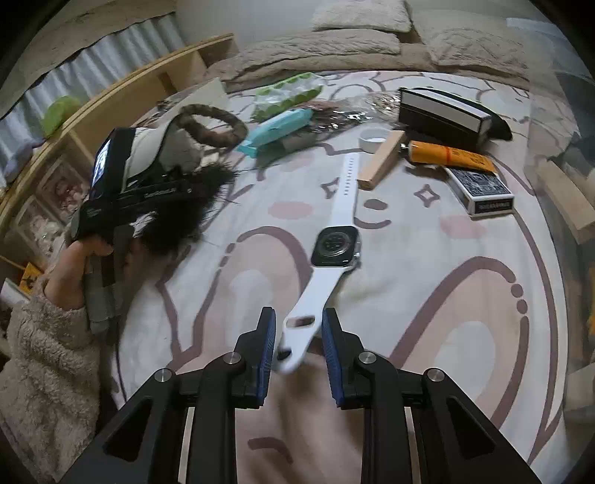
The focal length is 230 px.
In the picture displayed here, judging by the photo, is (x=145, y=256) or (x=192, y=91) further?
(x=192, y=91)

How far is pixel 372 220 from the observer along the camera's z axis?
0.647 feet

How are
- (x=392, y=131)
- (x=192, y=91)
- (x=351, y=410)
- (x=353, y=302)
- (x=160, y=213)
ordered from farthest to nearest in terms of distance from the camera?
(x=192, y=91), (x=160, y=213), (x=392, y=131), (x=353, y=302), (x=351, y=410)

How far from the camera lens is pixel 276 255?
205 mm

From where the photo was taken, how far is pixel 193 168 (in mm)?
408

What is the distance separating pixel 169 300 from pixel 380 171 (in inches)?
10.27

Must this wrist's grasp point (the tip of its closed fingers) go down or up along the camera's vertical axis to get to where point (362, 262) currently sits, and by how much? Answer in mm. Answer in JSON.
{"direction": "up", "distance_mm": 32}

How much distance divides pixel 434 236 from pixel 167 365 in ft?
0.837

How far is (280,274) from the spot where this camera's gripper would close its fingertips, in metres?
0.068

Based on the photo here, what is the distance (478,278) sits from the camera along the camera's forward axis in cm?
13.4

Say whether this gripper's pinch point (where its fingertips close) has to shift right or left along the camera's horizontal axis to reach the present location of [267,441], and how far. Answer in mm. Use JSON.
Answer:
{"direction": "left", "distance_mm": 22}

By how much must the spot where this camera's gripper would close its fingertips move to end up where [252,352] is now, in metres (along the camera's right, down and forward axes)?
(-0.020, 0.002, -0.043)

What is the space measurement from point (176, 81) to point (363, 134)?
1.178 meters

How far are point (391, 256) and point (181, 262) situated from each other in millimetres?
219

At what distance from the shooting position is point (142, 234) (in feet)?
0.998

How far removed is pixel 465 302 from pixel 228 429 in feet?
0.523

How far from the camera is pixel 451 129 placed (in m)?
0.199

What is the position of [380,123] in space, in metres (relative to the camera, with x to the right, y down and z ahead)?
(0.127, -0.208, 0.300)

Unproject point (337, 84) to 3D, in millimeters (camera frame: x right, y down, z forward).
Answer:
(99, -446, 470)

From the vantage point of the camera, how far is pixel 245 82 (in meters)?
0.686

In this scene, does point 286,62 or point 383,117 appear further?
point 286,62

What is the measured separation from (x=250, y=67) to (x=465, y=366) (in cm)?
98.5

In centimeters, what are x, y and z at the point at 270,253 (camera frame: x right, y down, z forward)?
(-2.7, -0.2, 20.8)

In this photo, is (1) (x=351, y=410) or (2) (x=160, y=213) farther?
(2) (x=160, y=213)

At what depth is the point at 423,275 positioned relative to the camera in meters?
0.153

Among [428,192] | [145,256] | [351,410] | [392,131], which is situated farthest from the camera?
[145,256]

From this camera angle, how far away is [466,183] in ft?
0.557
